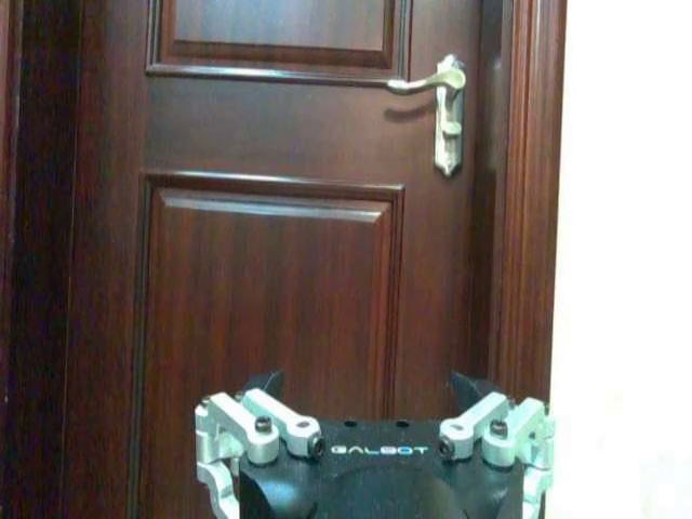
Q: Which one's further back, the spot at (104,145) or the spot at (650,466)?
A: spot at (104,145)
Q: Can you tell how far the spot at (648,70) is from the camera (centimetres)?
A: 47.0
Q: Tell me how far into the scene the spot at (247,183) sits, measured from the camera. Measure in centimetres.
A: 58.5
